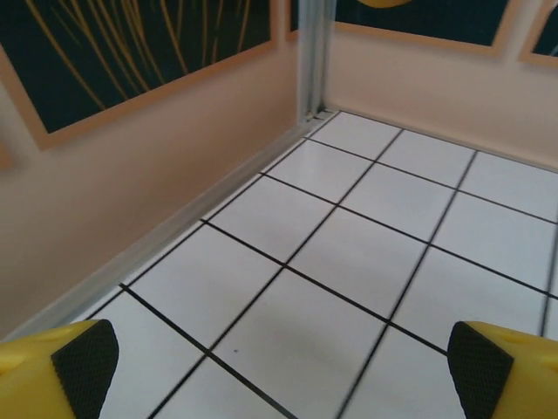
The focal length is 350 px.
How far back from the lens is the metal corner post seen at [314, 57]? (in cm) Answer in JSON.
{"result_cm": 52.6}

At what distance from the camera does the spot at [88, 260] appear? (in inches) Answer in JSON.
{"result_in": 13.1}

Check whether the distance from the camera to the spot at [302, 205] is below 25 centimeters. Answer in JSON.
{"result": false}

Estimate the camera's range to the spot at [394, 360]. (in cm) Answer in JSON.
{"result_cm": 24.7}

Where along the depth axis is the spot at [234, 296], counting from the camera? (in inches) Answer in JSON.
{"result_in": 11.4}

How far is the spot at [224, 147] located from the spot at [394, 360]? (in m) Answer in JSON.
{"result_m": 0.317}

